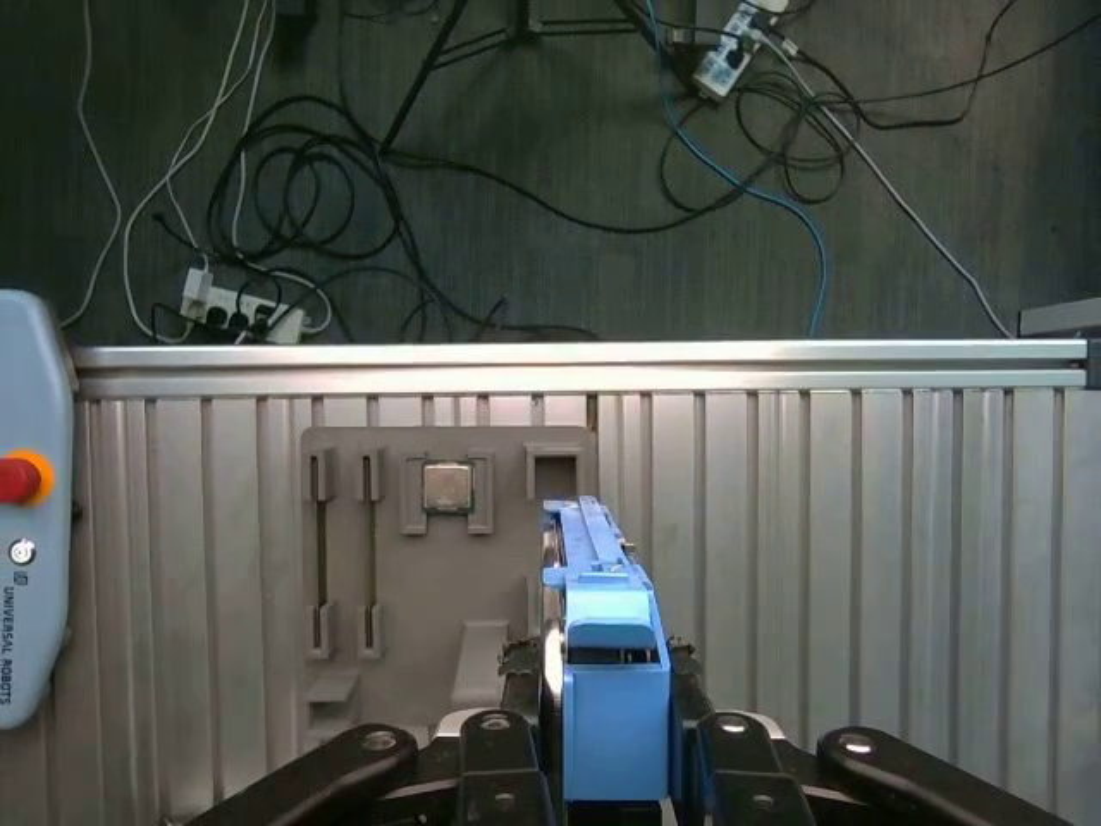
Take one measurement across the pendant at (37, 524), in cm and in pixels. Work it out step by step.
Real span: about 27.7 cm
Edges: (37, 298), (37, 708)
Span in the image = 708 - 298 = 410 px
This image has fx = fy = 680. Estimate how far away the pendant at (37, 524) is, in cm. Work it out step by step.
Distance = focal length * real span / span in the image = 680 * 27.7 / 410 = 45.9 cm
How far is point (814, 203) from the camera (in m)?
1.350
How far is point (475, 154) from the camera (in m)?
1.313
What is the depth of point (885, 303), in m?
1.364
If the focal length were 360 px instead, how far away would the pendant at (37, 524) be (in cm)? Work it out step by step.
Distance = focal length * real span / span in the image = 360 * 27.7 / 410 = 24.3 cm
